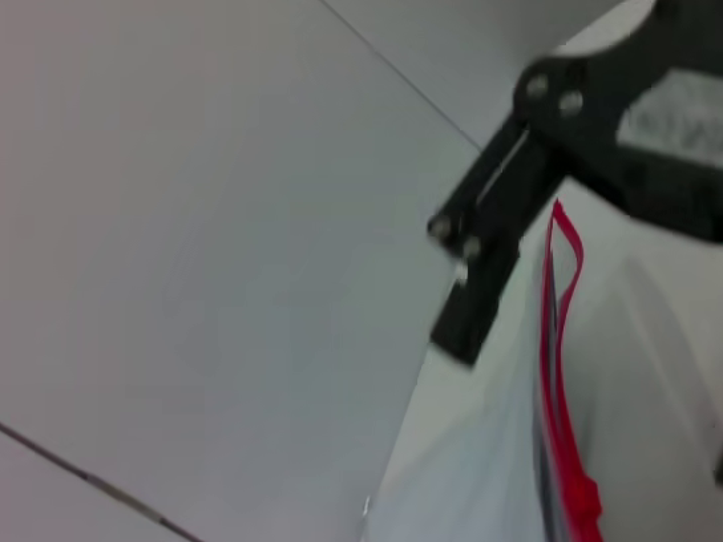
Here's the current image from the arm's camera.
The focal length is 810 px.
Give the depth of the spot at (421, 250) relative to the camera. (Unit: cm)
59.7 centimetres
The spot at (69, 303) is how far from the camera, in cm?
42.7 centimetres
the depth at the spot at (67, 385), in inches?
16.3 inches
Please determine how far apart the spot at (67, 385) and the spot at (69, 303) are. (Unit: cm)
4.3 centimetres
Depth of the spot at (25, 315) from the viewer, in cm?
41.1 centimetres
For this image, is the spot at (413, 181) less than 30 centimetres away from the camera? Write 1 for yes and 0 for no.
0
